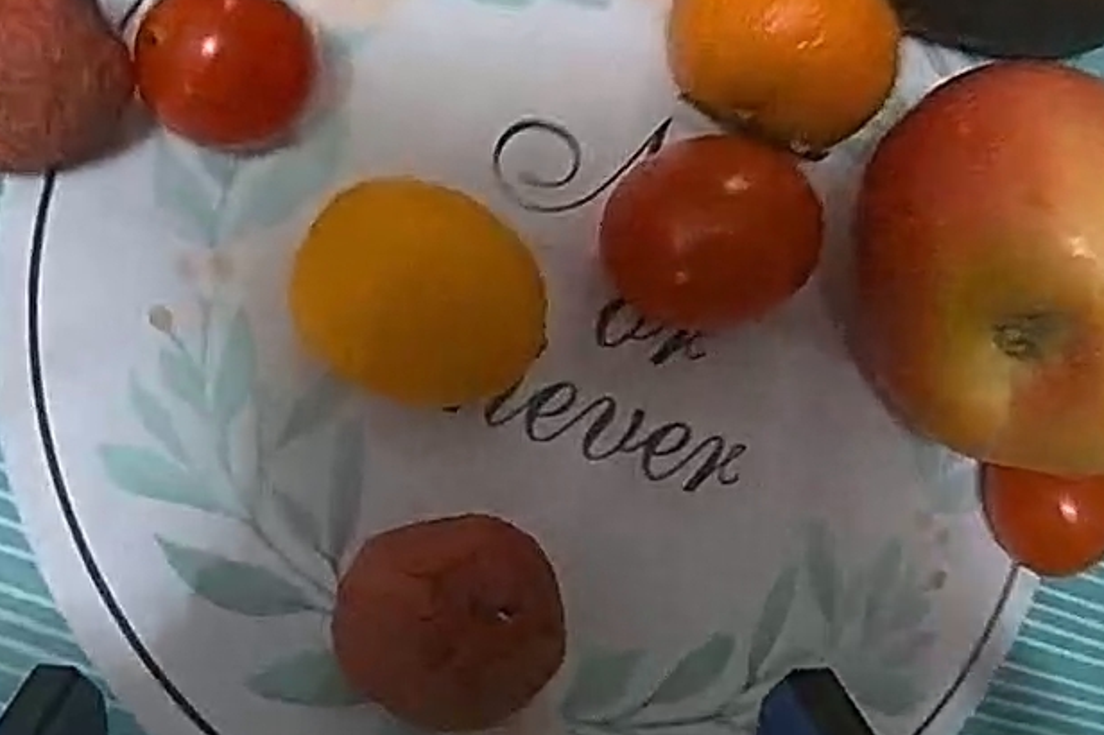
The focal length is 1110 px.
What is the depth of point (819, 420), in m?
0.19
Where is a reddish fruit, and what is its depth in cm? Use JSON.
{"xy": [221, 49], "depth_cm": 14.9}
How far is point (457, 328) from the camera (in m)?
0.15
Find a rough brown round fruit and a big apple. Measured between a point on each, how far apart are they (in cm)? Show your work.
Rough brown round fruit: at (448, 615), depth ~ 14.5 cm
Big apple: at (1036, 235), depth ~ 14.0 cm
Gap in the image plane ~ 10.0 cm
Depth gap = 14.5 - 14.0 = 0.5 cm
Distance = sqrt(gap in the image plane**2 + depth gap**2) = sqrt(10.0**2 + 0.5**2) = 10.0 cm
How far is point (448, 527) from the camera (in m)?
0.15
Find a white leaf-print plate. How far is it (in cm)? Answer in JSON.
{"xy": [728, 502], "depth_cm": 18.1}
